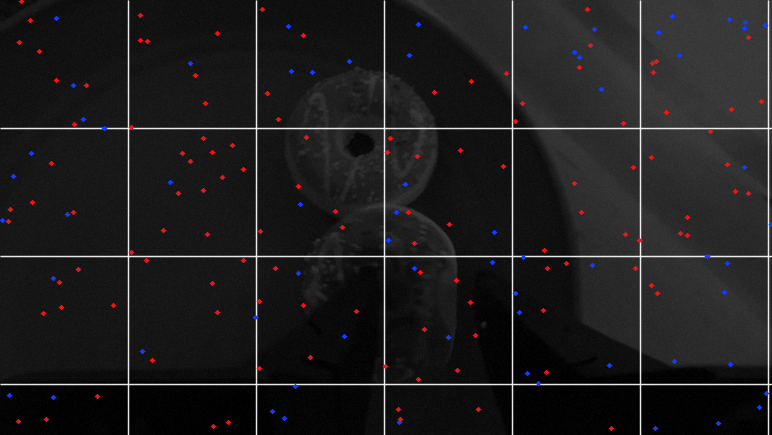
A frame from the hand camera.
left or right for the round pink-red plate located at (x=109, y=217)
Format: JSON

{"result": "left"}

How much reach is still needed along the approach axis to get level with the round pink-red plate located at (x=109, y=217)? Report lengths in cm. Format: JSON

{"result_cm": 2}

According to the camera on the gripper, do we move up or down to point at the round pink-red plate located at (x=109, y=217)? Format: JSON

{"result": "up"}

